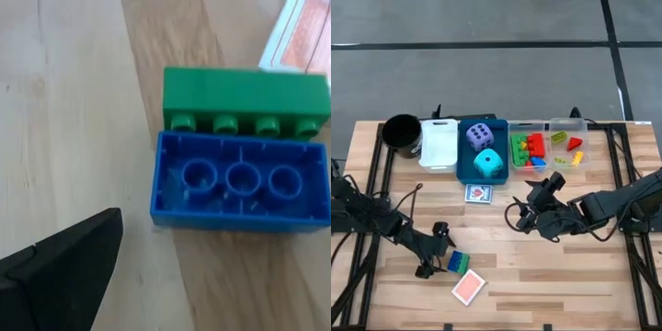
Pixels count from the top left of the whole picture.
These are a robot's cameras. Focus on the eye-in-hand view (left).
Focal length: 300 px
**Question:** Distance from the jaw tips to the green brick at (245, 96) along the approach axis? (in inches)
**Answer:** Approx. 0.7 in.

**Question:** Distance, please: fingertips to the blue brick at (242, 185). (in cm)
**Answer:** I estimate 1.3 cm.

